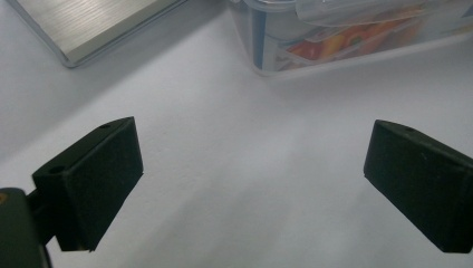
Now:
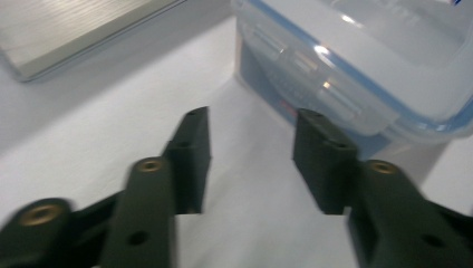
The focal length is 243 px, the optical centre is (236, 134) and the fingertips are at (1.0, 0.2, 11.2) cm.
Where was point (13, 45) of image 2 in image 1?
[62, 36]
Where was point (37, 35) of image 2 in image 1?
[80, 27]
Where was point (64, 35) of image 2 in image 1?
[101, 25]
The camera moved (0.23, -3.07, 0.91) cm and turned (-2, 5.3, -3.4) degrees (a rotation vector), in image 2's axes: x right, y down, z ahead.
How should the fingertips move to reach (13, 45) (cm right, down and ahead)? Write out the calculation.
In image 1: (62, 36)
Lens distortion: small
With the camera's turn undone = (62, 36) rotated by (2, -5.3, 3.4) degrees = (29, 6)
Shift in y = 6 − 45 = -39 px
Pixels from centre = 6 − 134 = -128 px
Depth = (focal length × move down − pixels from centre × move ahead) ÷ shift = (243 × (-3.07) − (-128) × 0.91) ÷ (-39) = (-746.01 − (-116.48)) ÷ (-39) = -629.53 ÷ (-39) = 16.1 cm
Right of the camera = (x − centre x) × depth ÷ focal length = (13 − 236) × 16.1 ÷ 243 = -14.8 cm
Down from the camera = (y − centre y) × depth ÷ focal length = (45 − 134) × 16.1 ÷ 243 = -5.9 cm
Offset = (right, down, depth) − fingertips = (-14.8, -5.9, 16.1) − (1.0, 0.2, 11.2) = (-15.8, -6.1, 4.9) cm
Between the fingers? no
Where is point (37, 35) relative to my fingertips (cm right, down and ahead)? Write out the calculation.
In image 1: (80, 27)
Lens distortion: small
With the camera's turn undone = (80, 27) rotated by (2, -5.3, 3.4) degrees = (51, -2)
Shift in y = -2 − 35 = -37 px
Pixels from centre = -2 − 134 = -136 px
Depth = (focal length × move down − pixels from centre × move ahead) ÷ shift = (243 × (-3.07) − (-136) × 0.91) ÷ (-37) = (-746.01 − (-123.76)) ÷ (-37) = -622.25 ÷ (-37) = 16.8 cm
Right of the camera ≈ -13.9 cm
Down from the camera ≈ -6.9 cm
Offset = (right, down, depth) − fingertips = (-13.9, -6.9, 16.8) − (1.0, 0.2, 11.2) = (-14.9, -7.1, 5.6) cm
Between the fingers? no
